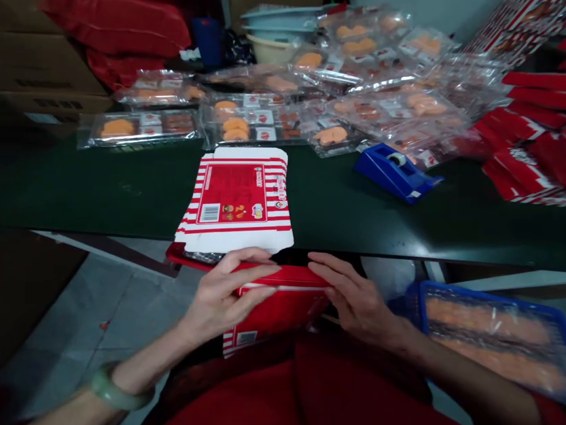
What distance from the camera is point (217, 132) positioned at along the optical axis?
457 millimetres

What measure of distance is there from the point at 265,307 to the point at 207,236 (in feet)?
0.467

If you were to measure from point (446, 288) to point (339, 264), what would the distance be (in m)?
0.787

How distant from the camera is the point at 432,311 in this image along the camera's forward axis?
74.9 centimetres

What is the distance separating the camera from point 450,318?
2.395 feet

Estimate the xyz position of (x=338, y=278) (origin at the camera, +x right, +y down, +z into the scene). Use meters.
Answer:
(0.060, 0.093, 0.234)

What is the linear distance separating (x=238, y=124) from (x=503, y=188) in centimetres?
58.7

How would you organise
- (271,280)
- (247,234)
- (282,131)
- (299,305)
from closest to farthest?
(271,280) → (299,305) → (247,234) → (282,131)

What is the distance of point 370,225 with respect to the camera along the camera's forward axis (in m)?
0.352

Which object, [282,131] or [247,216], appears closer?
[247,216]

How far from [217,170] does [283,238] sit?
209 mm

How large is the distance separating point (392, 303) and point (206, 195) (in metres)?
0.915

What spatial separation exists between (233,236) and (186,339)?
0.150 meters

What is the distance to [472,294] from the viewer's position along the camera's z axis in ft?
2.482

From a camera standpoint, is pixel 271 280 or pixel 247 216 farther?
pixel 247 216

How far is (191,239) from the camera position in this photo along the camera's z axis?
0.310 meters

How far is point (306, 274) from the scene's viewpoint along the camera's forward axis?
0.241 meters

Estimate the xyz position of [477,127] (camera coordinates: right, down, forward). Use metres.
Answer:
(0.480, -0.278, 0.490)

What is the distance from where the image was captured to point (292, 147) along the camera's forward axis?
0.458 metres

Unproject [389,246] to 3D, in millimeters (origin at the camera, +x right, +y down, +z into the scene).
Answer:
(166, 70, 331)

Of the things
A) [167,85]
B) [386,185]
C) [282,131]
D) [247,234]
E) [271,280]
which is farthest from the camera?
[167,85]

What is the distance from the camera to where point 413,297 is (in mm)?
788

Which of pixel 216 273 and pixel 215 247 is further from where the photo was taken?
pixel 215 247
